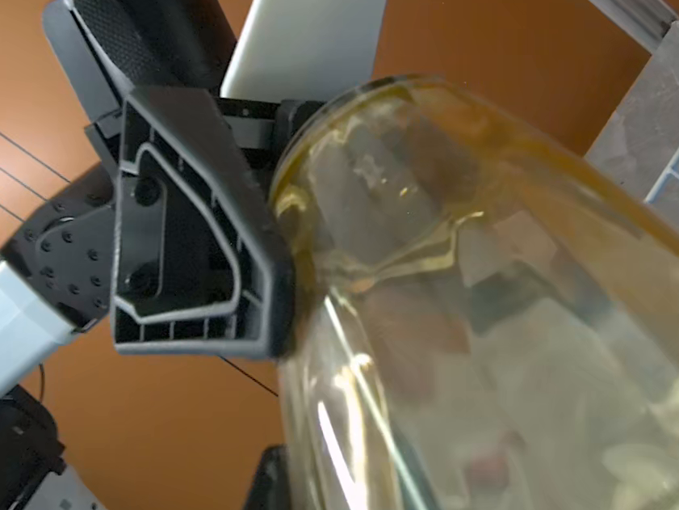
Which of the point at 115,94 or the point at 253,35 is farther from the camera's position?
the point at 115,94

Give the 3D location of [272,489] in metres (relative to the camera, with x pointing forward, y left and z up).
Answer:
(0.085, 0.010, -0.031)

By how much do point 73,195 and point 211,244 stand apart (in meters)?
0.142

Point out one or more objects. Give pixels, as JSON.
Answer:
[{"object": "glass", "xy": [558, 365]}]

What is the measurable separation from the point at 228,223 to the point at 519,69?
0.713 m

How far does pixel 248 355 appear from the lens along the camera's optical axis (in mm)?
96

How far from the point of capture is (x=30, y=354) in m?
0.297

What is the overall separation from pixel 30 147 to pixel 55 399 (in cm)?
32.1

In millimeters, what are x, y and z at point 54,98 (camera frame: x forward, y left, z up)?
(683, 364, 190)

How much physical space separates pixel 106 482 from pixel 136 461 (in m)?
0.050

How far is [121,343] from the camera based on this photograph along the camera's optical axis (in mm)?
138

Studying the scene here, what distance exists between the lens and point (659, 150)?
1.823 ft

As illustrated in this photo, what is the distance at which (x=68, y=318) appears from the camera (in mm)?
276

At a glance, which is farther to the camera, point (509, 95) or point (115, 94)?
point (509, 95)

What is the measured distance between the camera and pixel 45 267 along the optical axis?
0.261 meters

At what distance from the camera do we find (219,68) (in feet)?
0.723

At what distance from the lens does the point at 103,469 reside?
0.814 metres

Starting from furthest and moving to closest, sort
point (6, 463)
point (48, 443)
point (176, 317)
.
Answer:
point (48, 443)
point (6, 463)
point (176, 317)
